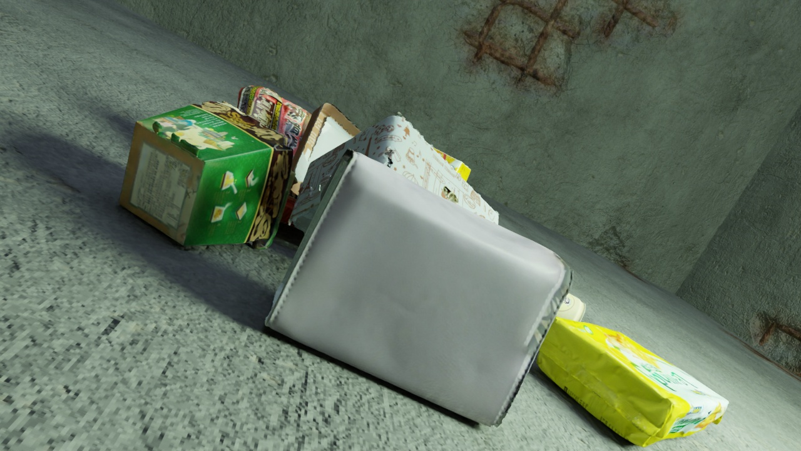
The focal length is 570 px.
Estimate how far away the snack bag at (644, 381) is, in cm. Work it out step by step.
Endpoints: (552, 323), (718, 423)
Physical span ≈ 22.5 cm
Span in the image = √((718 − 552)² + (423 − 323)²) = 194 px
Distance = focal length × physical span / span in the image = 570 × 22.5 / 194 = 66.1 cm
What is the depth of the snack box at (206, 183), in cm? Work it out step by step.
Endpoints: (124, 174), (290, 174)
Physical span ≈ 14.8 cm
Span in the image = 290 − 124 = 166 px
Distance = focal length × physical span / span in the image = 570 × 14.8 / 166 = 50.8 cm
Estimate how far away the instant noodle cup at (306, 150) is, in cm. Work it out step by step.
Endpoints: (357, 127), (282, 222)
Physical span ≈ 14.6 cm
Span in the image = √((357 − 282)² + (222 − 127)²) = 121 px
Distance = focal length × physical span / span in the image = 570 × 14.6 / 121 = 68.8 cm
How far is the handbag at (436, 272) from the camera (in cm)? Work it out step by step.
Endpoints: (304, 235), (538, 352)
Physical span ≈ 20.4 cm
Span in the image = √((538 − 304)² + (352 − 235)²) = 262 px
Distance = focal length × physical span / span in the image = 570 × 20.4 / 262 = 44.4 cm
